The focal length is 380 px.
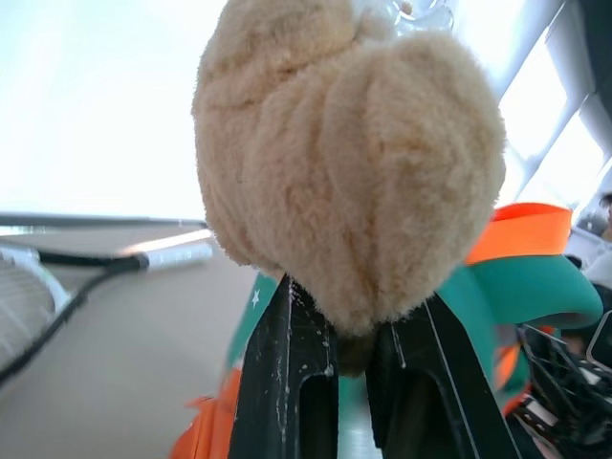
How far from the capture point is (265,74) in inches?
2.72

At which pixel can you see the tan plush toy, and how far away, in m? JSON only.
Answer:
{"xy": [349, 163], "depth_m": 0.057}

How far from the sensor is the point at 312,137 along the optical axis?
0.061 meters

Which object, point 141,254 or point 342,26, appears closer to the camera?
point 342,26

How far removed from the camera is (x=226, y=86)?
0.073 meters

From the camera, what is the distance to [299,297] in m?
0.064

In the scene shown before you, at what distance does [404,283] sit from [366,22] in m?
0.049

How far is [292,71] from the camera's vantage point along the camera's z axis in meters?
0.068

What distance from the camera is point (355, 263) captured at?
0.061m

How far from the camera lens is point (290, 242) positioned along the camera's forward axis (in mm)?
64

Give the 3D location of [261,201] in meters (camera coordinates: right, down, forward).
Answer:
(-0.008, -0.005, 0.065)

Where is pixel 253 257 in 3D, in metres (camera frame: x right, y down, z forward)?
(-0.011, 0.006, 0.079)

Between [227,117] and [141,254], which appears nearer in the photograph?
[227,117]

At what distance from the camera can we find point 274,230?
65 mm

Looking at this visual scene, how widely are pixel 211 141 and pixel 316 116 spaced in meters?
0.024

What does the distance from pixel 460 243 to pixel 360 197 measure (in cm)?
1.9
